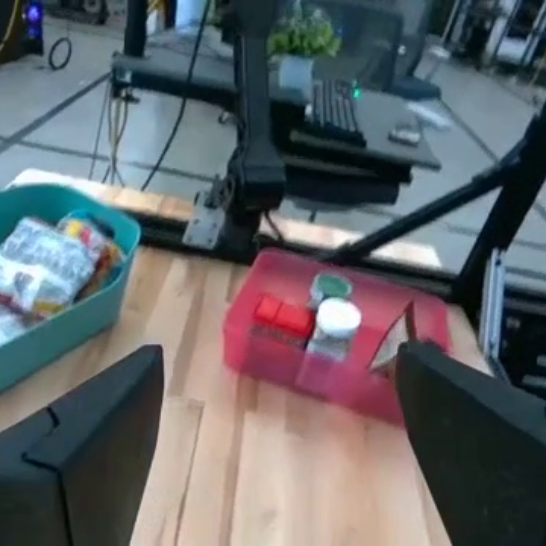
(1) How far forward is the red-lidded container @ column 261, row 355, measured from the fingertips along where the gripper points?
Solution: roughly 385 mm
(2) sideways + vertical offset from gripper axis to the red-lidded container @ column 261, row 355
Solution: right: 14 mm, then down: 211 mm
